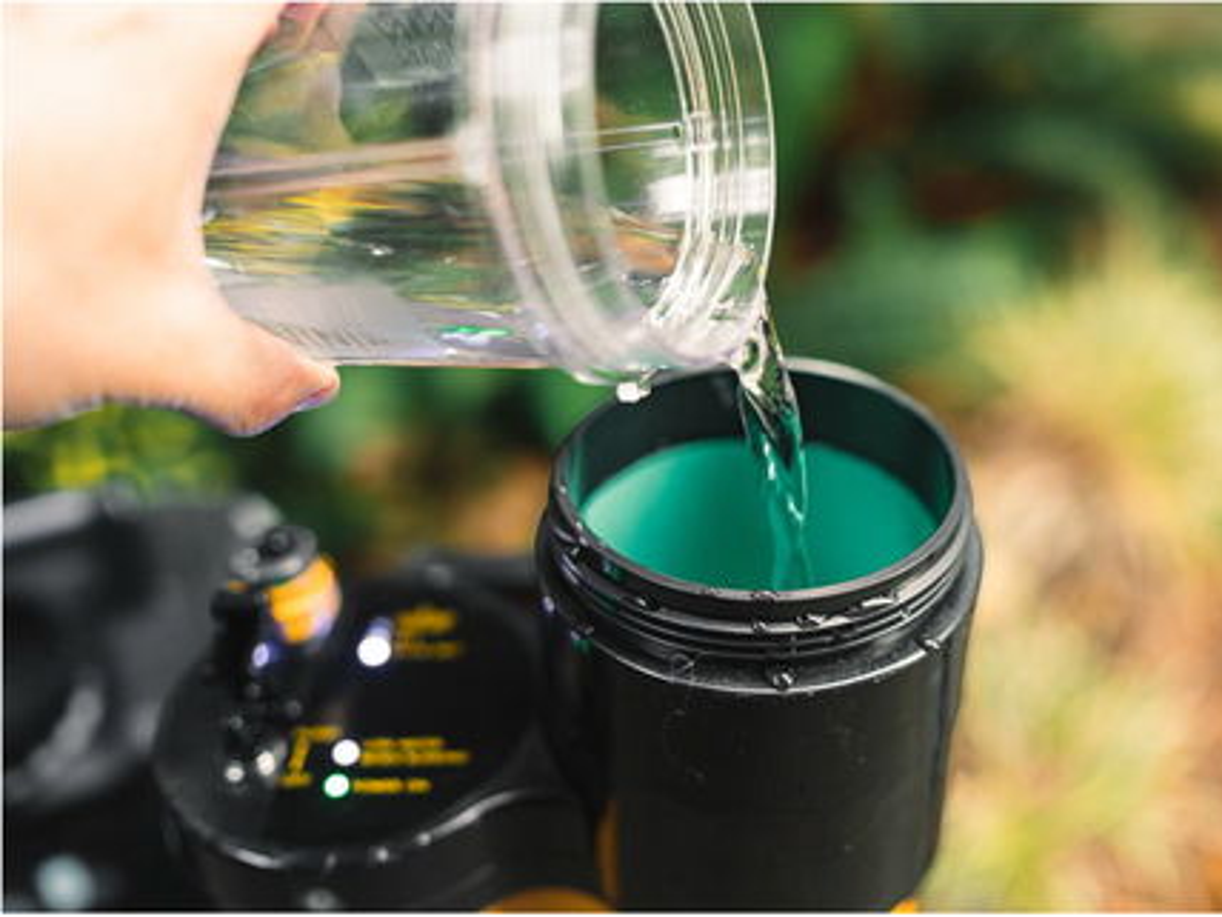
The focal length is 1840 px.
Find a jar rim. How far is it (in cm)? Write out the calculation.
Location: (795, 601)
Edge pixels: (561, 538), (972, 521)
Size in pixels = √((972 - 561)² + (538 - 521)²) = 411 px
True size ≈ 8.2 cm
Distance from the camera = focal length · true size / size in pixels = 1840 · 8.2 / 411 = 36.7 cm
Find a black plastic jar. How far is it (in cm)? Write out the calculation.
Location: (760, 675)
Edge pixels: (749, 909), (795, 361)
Size in pixels = √((795 - 749)² + (909 - 361)²) = 550 px
True size ≈ 11.3 cm
Distance from the camera = focal length · true size / size in pixels = 1840 · 11.3 / 550 = 37.8 cm
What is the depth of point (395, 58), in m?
0.38
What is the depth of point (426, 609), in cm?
46.9
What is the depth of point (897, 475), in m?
0.42
